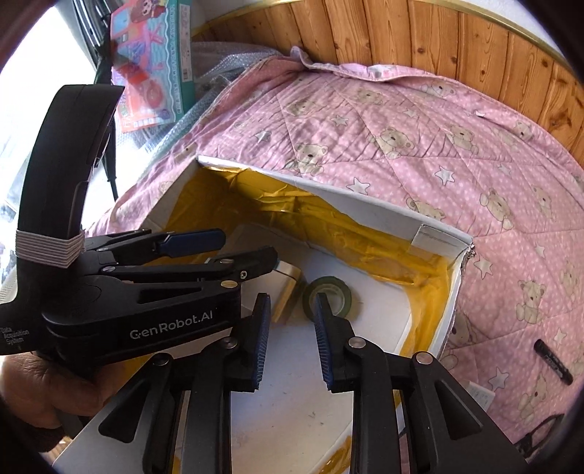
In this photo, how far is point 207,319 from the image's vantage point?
80 millimetres

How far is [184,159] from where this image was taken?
15.51 inches

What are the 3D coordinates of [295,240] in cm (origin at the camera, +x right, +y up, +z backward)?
(0.7, 0.2, -24.3)

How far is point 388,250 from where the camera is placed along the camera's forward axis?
0.488 ft

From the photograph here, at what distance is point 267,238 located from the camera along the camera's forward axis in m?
0.259

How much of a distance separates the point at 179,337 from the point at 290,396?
6.40 inches

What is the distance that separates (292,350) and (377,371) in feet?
0.506

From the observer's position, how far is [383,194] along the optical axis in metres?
0.248

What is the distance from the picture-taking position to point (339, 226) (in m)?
0.161

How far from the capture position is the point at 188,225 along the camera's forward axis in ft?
0.685

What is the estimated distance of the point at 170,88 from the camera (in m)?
0.427

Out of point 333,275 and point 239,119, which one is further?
point 239,119

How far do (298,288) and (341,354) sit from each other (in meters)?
0.141

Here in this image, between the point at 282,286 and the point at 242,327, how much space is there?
9.6 cm

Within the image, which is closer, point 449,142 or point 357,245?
point 357,245

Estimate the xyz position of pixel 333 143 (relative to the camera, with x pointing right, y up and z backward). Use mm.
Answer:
(63, 143, -298)

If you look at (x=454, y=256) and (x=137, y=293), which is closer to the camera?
(x=137, y=293)
